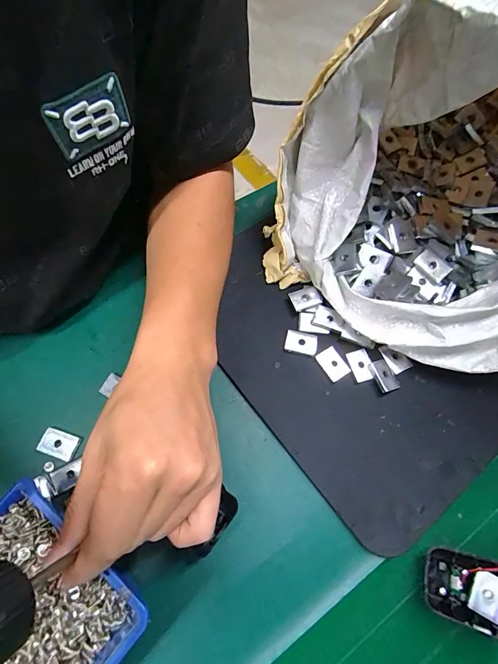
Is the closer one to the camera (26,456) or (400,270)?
(26,456)

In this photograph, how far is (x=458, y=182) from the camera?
0.348 metres

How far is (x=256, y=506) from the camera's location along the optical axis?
27.6cm

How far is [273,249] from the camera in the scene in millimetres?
346

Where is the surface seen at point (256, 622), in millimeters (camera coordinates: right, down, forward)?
(6, 208, 247)

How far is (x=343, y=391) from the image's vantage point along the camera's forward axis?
307mm

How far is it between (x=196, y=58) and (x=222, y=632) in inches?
15.14

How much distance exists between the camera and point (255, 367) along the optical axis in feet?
1.027

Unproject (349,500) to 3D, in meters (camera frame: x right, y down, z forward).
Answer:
(0.078, 0.131, 0.271)

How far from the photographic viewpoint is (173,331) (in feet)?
0.731

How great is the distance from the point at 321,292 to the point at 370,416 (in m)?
0.117

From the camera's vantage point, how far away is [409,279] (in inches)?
11.85

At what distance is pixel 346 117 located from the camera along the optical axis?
0.261 metres

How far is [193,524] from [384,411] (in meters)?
0.185

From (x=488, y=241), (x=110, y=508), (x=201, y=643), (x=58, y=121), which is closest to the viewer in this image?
(x=110, y=508)

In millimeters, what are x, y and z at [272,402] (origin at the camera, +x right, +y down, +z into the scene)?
(20, 61, 302)

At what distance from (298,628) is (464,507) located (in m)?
0.162

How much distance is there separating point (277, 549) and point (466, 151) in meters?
0.418

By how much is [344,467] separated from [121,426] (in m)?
0.189

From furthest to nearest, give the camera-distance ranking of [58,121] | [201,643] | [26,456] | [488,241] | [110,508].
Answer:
[488,241]
[26,456]
[201,643]
[58,121]
[110,508]

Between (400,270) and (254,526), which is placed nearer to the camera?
(254,526)

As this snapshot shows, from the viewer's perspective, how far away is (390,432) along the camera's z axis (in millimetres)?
295

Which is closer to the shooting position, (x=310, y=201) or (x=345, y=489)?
(x=345, y=489)
